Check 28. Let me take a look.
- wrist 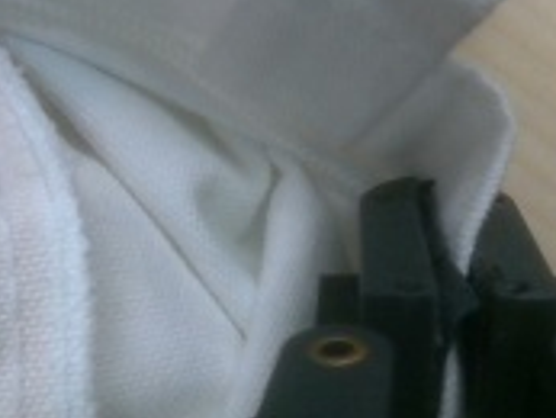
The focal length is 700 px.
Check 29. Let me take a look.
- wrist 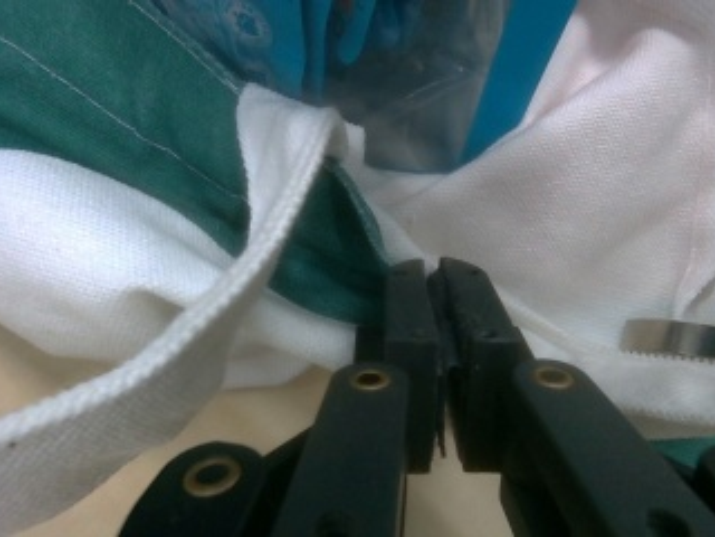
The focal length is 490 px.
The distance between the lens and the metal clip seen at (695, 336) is 4.7 inches.
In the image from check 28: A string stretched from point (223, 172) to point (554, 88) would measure 2.9 inches.
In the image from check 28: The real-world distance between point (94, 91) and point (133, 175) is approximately 0.7 inches.
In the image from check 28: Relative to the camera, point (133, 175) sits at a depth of 5.6 inches.
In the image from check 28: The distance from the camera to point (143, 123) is 5.7 inches.
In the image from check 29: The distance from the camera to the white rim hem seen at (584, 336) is 5.3 inches.
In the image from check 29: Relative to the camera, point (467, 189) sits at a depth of 4.8 inches.
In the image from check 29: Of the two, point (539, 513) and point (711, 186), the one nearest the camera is point (539, 513).
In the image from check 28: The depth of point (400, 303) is 3.0 inches.
